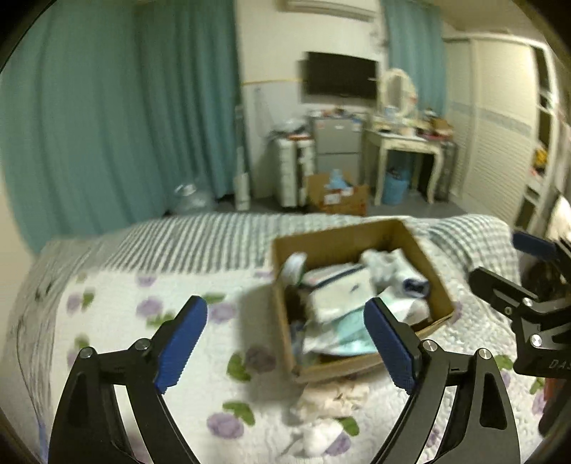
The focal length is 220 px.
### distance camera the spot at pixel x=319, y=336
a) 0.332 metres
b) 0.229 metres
b) 0.229 metres

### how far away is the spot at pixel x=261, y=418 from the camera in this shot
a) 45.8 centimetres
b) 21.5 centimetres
b) 21.5 centimetres

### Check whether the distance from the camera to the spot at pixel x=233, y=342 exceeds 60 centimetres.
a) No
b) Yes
a) No

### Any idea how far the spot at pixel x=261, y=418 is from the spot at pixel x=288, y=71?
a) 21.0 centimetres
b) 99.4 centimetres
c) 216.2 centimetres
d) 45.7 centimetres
c) 216.2 centimetres

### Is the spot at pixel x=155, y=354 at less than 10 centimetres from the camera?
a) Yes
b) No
a) Yes

